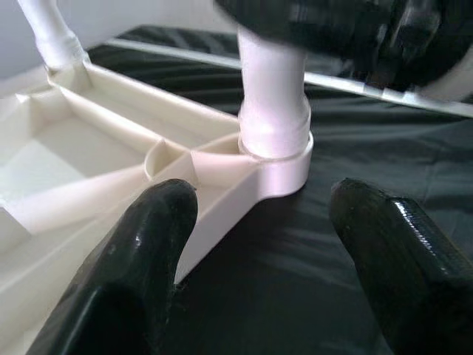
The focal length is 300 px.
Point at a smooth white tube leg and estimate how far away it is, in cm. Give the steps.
Pixel: (275, 112)
Edges: (244, 93), (303, 93)
Apparent size = 303 - 244 = 59 px
True size ~ 3.6 cm
Distance from the camera = focal length * true size / apparent size = 300 * 3.6 / 59 = 18.3 cm
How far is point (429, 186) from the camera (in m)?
0.234
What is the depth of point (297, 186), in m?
0.231
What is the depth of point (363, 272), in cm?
7.9
